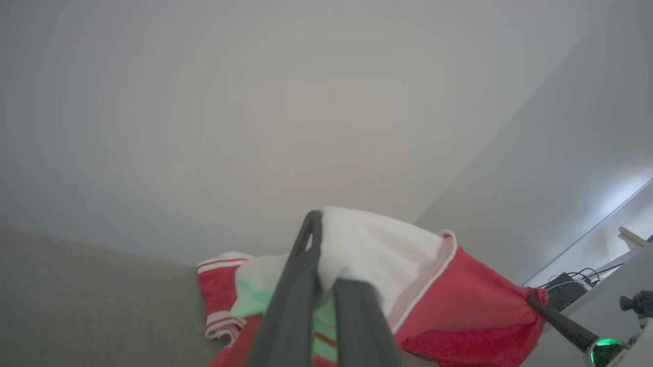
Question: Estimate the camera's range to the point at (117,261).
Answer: Roughly 236 millimetres from the viewpoint.

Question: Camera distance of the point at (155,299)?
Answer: Its depth is about 225 millimetres.

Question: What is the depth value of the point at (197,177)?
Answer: It's 395 millimetres away.

